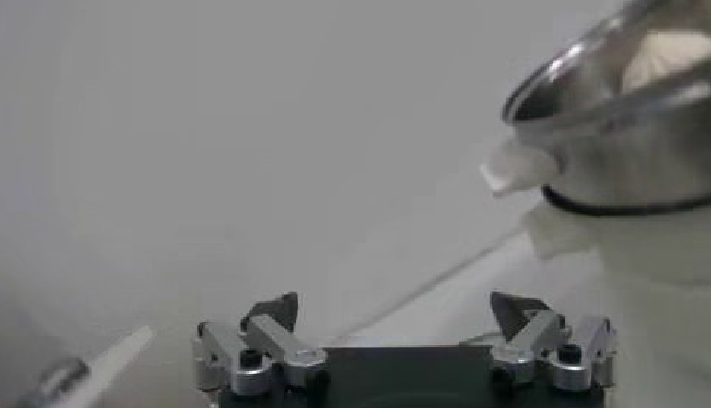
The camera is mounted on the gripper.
<question>Does the camera see the spot at [587, 120] at a greater distance than the spot at [291, 125]? Return a boolean.</question>
<answer>False</answer>
<question>I'd like the distance from the camera to the spot at [710, 170].</question>
<answer>229 mm</answer>
<question>how far the spot at [587, 120] from the spot at [666, 372]</question>
<answer>220 mm</answer>
